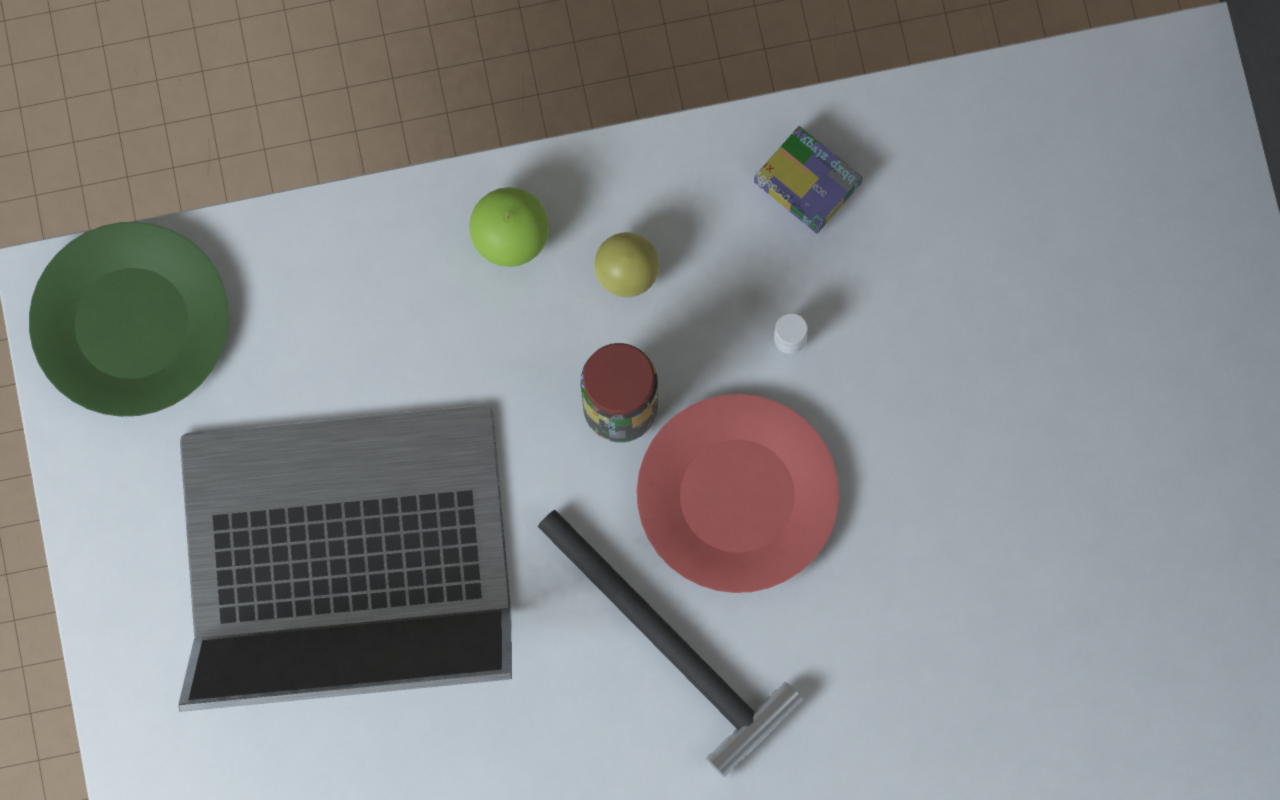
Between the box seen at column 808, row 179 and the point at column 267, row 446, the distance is 61 centimetres.
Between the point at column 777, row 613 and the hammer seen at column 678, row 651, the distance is 11 centimetres.
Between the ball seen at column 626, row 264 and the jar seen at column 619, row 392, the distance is 17 centimetres.
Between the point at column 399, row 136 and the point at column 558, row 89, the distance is 20 centimetres.
